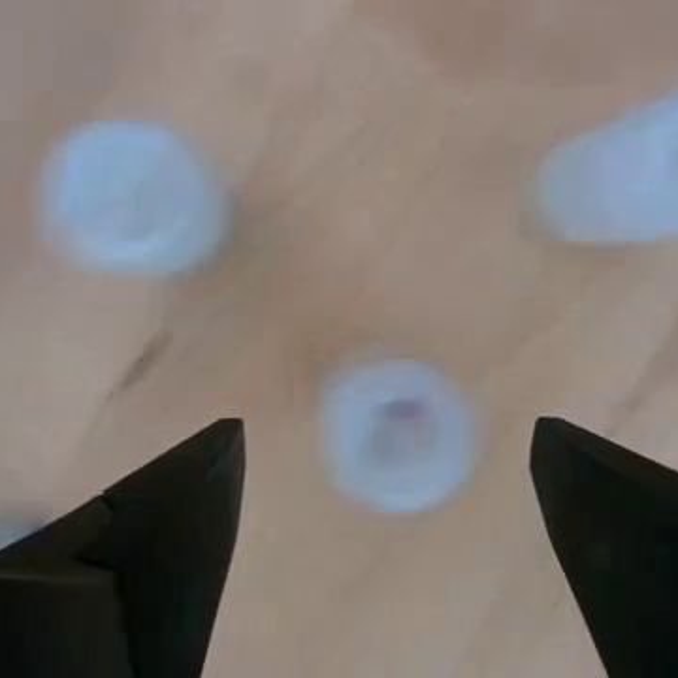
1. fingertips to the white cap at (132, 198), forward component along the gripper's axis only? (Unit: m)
0.030 m.
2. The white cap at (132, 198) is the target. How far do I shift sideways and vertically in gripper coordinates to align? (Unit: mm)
Left: 50 mm, then up: 41 mm.
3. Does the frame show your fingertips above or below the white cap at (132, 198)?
Below.
